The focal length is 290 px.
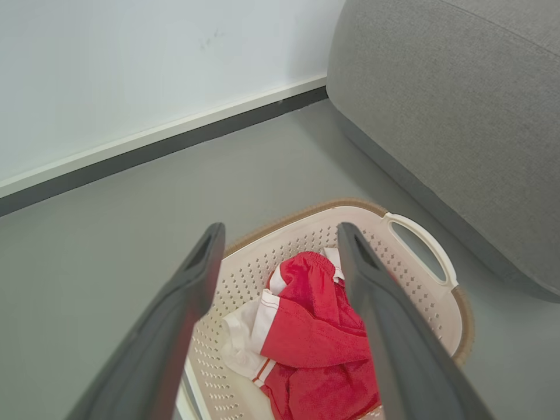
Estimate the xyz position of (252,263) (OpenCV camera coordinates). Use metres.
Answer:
(-0.035, 0.072, 0.376)

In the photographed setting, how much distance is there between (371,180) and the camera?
0.592m

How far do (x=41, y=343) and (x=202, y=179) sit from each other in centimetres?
38.3

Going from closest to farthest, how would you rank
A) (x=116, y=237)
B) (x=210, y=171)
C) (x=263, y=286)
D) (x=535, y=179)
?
(x=535, y=179) → (x=263, y=286) → (x=116, y=237) → (x=210, y=171)

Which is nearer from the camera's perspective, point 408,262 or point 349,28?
point 408,262

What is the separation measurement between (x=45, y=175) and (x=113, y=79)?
0.739 ft

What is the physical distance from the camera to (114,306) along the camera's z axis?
1.437 feet

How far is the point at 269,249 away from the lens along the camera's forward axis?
37.8 cm

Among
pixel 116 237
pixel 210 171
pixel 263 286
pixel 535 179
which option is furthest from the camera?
pixel 210 171

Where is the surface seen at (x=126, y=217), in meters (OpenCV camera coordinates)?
(-0.292, 0.014, 0.539)

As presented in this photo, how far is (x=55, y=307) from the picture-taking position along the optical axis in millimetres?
435

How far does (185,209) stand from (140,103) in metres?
0.215

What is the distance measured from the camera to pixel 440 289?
1.073ft

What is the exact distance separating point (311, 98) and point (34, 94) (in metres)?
0.558

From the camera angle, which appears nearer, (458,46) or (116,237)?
(458,46)

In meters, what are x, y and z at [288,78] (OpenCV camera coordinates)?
(0.021, -0.303, 0.662)

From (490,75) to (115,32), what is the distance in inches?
20.83

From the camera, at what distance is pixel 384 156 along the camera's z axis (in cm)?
51.1

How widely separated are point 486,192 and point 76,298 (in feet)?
2.063

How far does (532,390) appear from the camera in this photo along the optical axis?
0.368 meters

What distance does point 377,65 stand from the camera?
0.440 meters

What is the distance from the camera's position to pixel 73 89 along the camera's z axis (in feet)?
1.522
